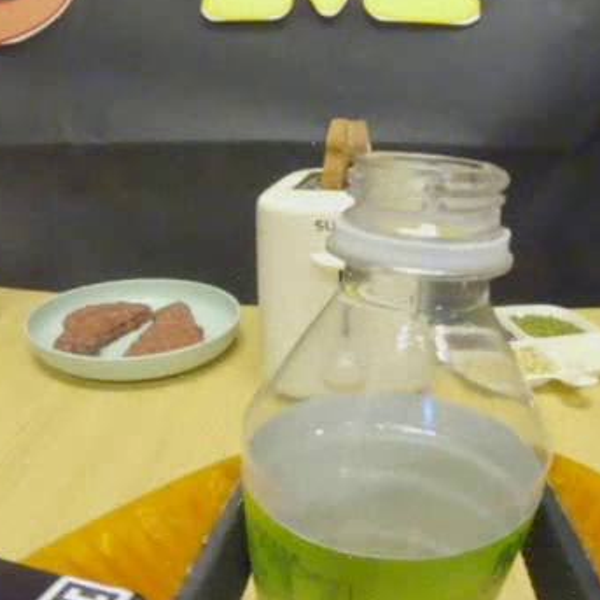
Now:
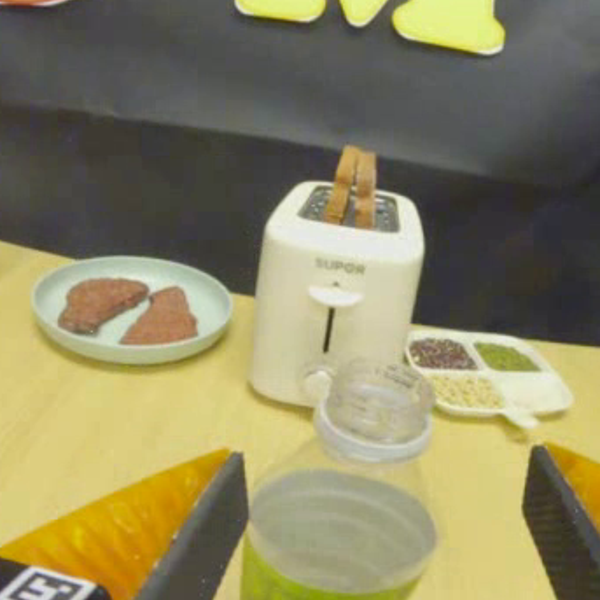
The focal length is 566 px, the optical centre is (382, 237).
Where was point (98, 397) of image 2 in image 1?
[105, 416]
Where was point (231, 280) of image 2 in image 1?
[236, 288]
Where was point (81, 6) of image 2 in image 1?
[48, 38]
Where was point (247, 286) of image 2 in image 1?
[251, 285]
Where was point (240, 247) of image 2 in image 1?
[241, 251]
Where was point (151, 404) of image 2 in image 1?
[162, 416]
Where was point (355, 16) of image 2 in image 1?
[326, 6]
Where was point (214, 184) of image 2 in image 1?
[207, 198]
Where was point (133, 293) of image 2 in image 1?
[134, 314]
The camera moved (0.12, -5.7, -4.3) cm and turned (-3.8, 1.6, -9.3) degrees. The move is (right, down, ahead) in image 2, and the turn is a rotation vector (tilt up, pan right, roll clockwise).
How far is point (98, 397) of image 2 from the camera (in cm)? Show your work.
In image 1: (105, 416)
Lens distortion: too large to triangulate
Estimated depth ≈ 37.9 cm
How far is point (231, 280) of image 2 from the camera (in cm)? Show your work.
In image 1: (236, 288)
Lens distortion: too large to triangulate
Estimated depth ≈ 69.6 cm
